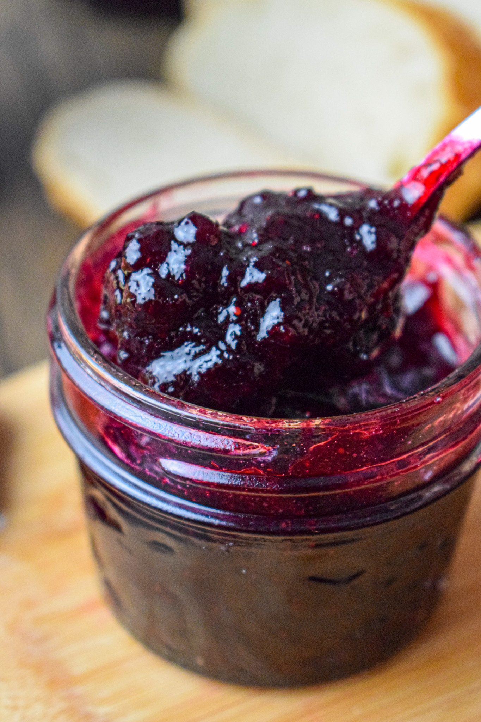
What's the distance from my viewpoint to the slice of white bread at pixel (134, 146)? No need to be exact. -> 27 centimeters
